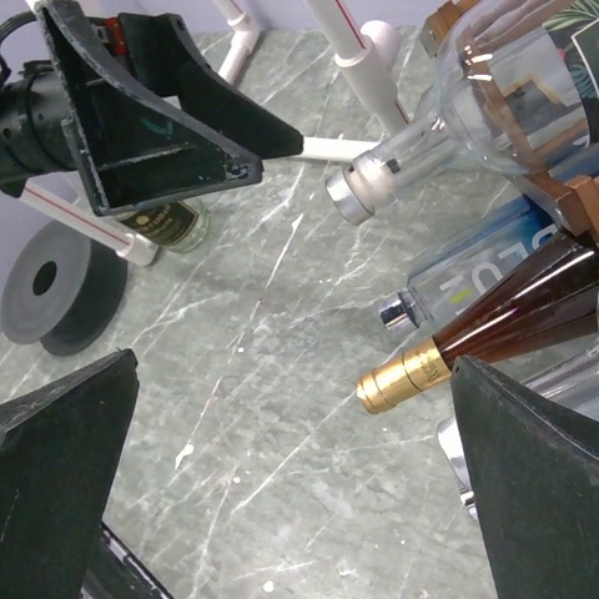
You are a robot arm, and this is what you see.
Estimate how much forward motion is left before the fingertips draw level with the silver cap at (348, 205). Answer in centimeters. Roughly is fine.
15

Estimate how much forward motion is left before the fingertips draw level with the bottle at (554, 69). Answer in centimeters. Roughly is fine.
15

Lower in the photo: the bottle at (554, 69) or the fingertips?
The fingertips.

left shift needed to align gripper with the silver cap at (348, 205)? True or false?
False.

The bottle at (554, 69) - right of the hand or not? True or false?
True.

